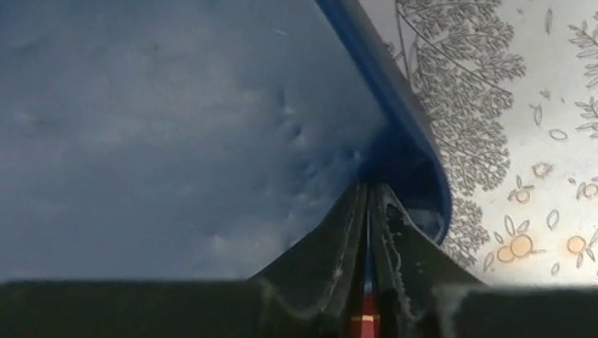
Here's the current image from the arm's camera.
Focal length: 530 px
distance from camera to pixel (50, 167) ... 0.159 meters
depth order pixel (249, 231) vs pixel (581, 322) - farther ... pixel (249, 231)
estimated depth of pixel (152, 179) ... 0.157 meters
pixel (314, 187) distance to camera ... 0.153 meters
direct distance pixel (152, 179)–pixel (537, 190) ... 0.148 meters
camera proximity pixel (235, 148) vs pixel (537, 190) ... pixel (235, 148)
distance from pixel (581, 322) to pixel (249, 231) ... 0.133 meters
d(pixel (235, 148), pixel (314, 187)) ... 0.025 meters
